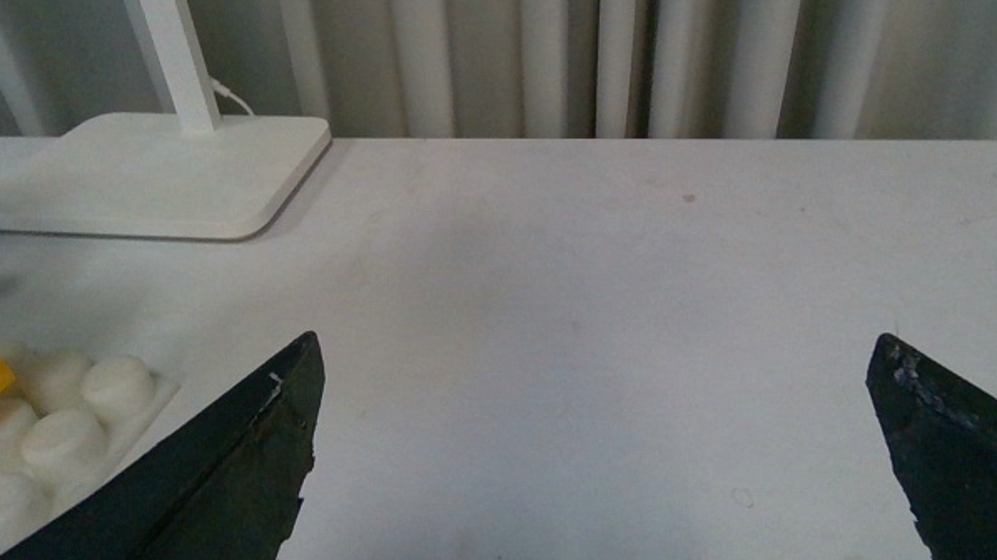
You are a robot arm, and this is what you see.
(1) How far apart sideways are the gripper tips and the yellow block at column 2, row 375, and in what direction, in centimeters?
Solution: Left by 22.1 centimeters
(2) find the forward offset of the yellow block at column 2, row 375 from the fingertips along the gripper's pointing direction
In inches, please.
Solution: 4.7 inches
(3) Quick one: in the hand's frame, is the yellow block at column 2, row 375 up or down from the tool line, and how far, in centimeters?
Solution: Down by 12.5 centimeters
